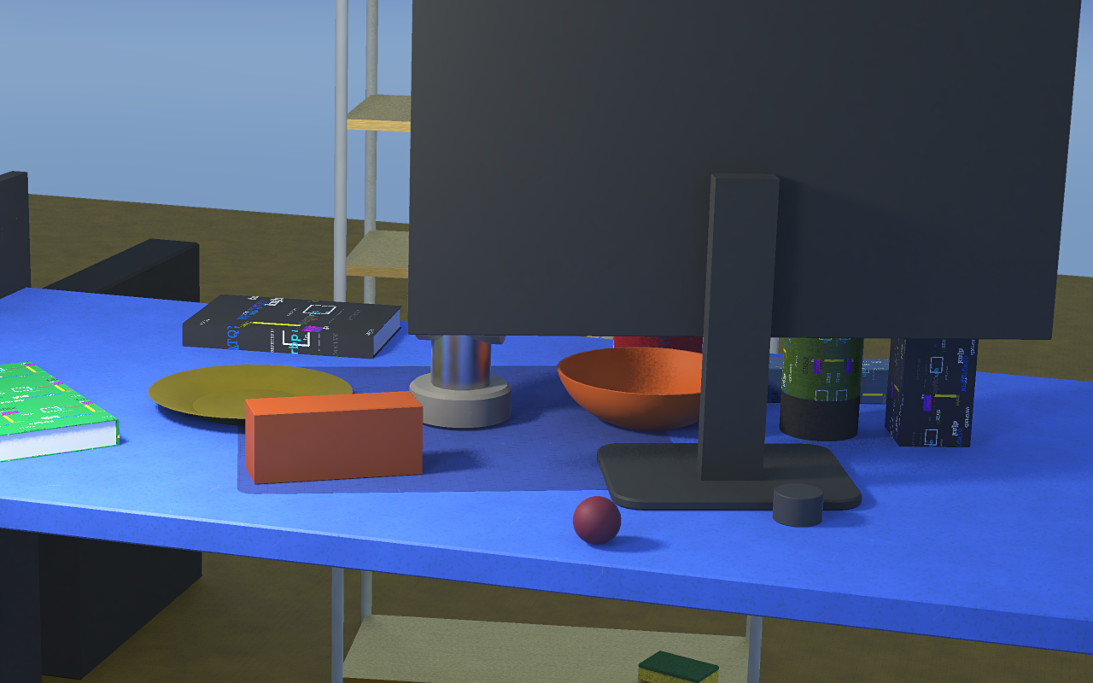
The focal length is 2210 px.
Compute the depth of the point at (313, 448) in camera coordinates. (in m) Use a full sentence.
The distance from the camera to the point at (313, 448) is 1.94 m.
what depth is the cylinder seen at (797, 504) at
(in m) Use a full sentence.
From the viewpoint of this photo, the cylinder seen at (797, 504) is 1.86 m away.
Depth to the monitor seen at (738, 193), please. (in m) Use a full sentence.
The monitor seen at (738, 193) appears at a camera distance of 1.89 m.
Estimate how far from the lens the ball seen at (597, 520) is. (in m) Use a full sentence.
The camera sees the ball seen at (597, 520) at a depth of 1.79 m.
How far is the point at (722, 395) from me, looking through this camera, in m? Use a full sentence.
The range from the camera to the point at (722, 395) is 1.93 m.
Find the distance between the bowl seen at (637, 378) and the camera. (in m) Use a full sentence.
The distance between the camera and the bowl seen at (637, 378) comes out to 2.23 m.
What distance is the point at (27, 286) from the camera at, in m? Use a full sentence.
From where the picture was taken, the point at (27, 286) is about 2.65 m away.
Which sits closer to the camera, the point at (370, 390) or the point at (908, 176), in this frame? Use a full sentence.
Of the two, the point at (370, 390) and the point at (908, 176), the one nearest the camera is the point at (908, 176).
